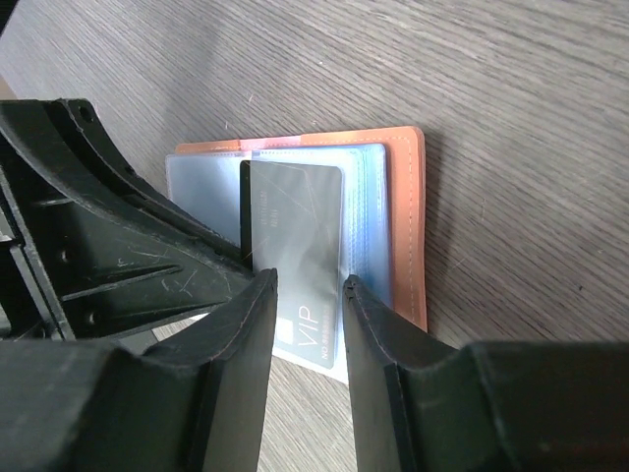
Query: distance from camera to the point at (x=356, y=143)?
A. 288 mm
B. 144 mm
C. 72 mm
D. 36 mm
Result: B.
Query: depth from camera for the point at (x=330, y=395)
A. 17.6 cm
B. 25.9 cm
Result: A.
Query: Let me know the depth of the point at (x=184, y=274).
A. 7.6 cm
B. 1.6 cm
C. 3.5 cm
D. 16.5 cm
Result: D.
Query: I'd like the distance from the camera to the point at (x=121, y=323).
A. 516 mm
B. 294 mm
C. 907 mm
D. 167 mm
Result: D.
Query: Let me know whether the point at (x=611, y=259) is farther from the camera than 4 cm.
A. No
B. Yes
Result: B.
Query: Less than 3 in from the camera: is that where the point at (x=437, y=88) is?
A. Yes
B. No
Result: B.
